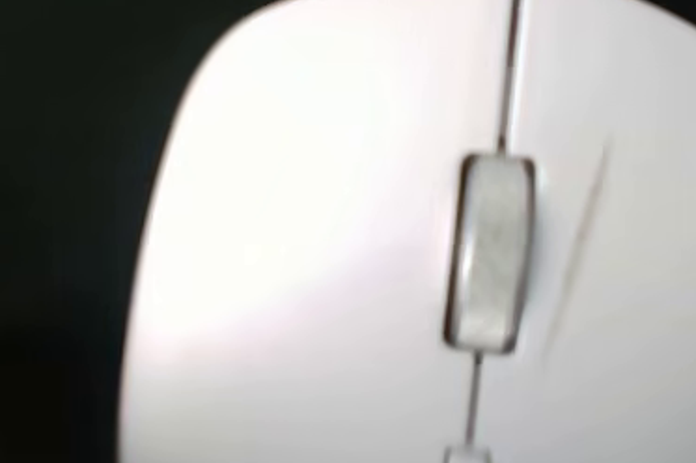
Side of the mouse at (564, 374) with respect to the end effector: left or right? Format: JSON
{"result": "right"}

